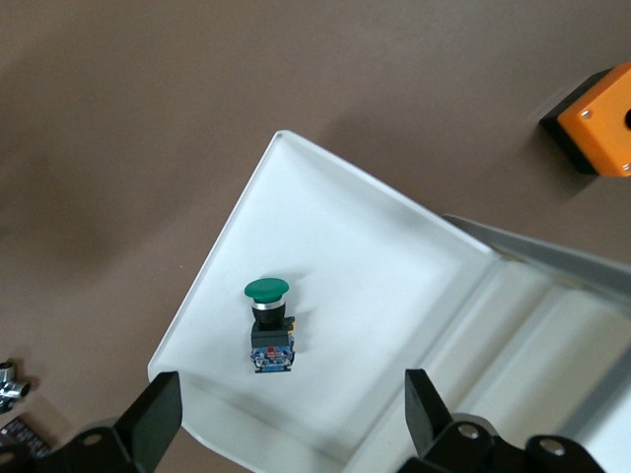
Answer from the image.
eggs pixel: Not in the image.
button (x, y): (269, 319)
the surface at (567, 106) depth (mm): 371
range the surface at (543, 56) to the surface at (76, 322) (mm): 592
